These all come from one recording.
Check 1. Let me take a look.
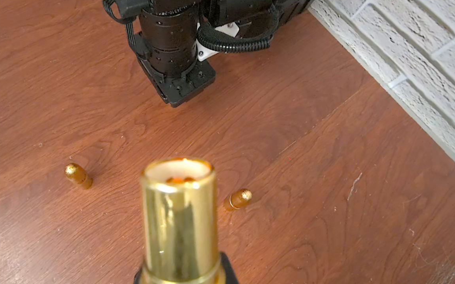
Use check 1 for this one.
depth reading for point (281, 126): 44.2 cm
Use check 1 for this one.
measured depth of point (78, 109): 36.4 cm
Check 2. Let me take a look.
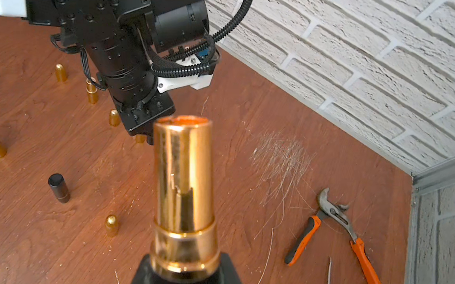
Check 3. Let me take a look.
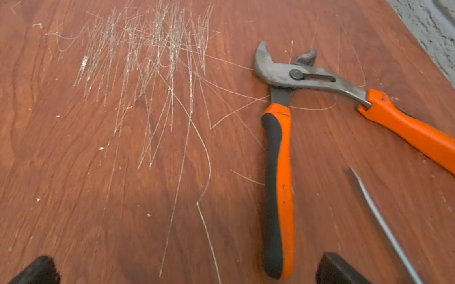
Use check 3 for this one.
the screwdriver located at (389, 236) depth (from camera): 17.9 cm
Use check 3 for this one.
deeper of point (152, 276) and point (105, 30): Point (105, 30)
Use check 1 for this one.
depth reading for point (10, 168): 31.7 cm
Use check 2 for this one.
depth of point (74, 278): 37.4 cm
